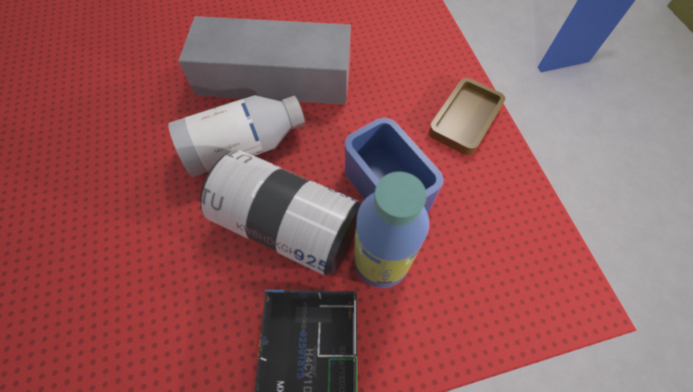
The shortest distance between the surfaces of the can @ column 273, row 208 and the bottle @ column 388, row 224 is 0.5cm.
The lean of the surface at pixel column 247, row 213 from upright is 48°.
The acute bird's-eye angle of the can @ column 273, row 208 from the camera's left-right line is 26°.
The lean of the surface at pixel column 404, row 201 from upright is 90°.
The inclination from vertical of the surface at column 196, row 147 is 48°.
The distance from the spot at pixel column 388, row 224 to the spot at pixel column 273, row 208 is 10.0cm.
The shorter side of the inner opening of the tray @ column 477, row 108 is 4.2cm.
